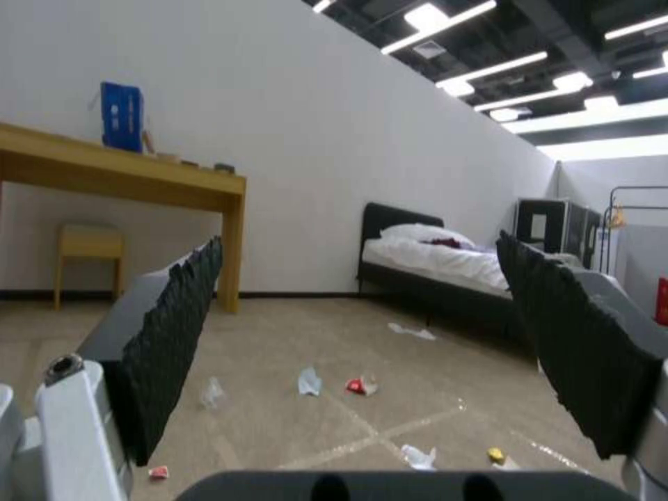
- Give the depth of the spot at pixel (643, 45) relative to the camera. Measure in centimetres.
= 627.5
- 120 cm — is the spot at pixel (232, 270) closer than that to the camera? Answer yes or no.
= No.
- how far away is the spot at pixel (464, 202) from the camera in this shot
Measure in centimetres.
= 489.9
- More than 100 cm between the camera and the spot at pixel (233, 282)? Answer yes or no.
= Yes.
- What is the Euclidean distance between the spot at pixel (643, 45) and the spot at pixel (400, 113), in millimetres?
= 5632
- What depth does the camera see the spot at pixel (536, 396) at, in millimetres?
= 1853
